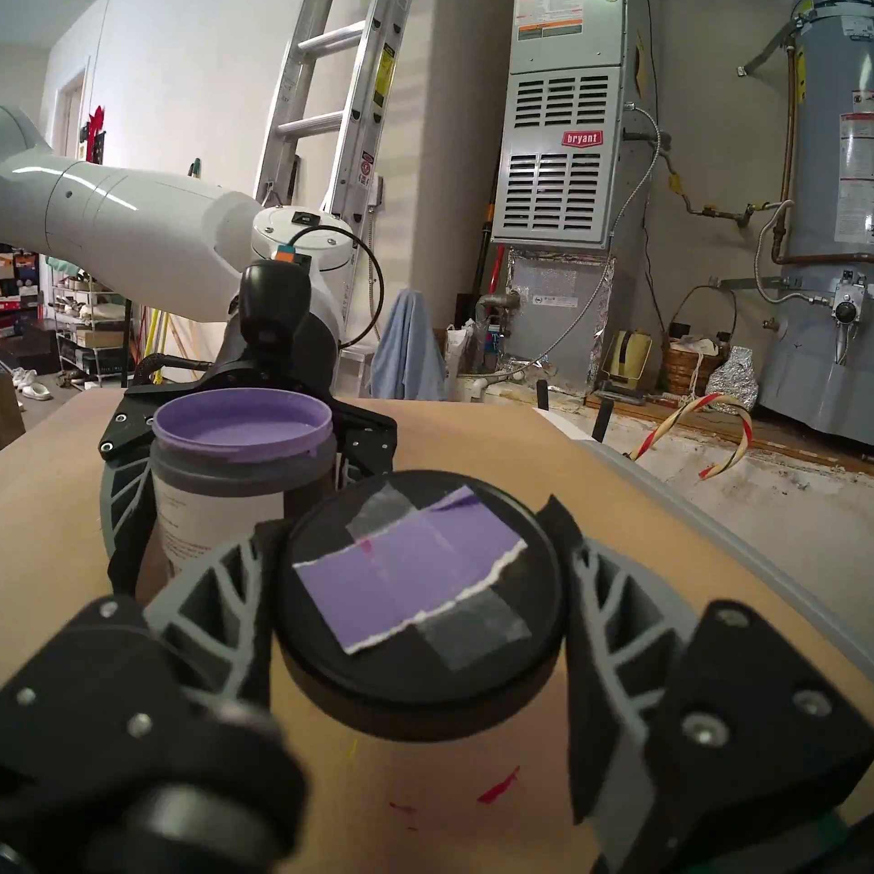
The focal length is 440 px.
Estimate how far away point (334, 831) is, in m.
0.10
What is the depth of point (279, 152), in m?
1.40
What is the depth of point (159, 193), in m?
0.30
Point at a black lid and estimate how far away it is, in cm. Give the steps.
Pixel: (420, 603)
Edge pixels: (275, 605), (564, 605)
Size in the image = 564 - 275 = 289 px
Real size: about 6.1 cm
Distance from the camera = focal length * real size / size in the image = 440 * 6.1 / 289 = 9.3 cm
